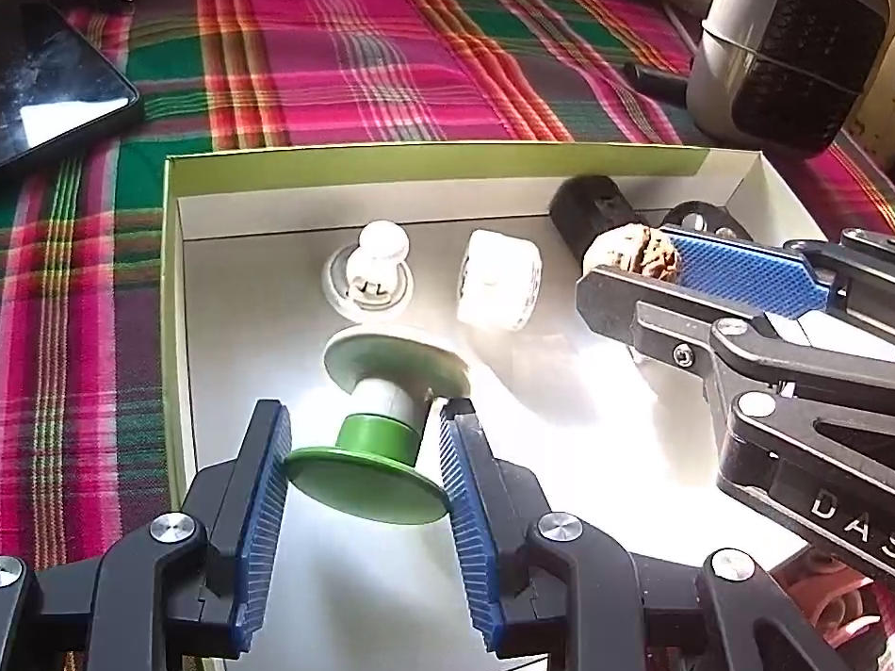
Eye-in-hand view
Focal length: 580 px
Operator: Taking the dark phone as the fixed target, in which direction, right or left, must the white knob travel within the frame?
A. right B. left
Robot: B
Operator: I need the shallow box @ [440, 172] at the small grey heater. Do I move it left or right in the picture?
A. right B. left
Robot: A
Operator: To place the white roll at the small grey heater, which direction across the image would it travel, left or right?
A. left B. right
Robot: B
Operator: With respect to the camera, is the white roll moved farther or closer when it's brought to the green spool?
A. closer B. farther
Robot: A
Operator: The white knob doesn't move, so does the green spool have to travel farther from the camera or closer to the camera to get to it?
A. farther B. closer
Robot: A
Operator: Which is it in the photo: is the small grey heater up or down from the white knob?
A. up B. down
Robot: A
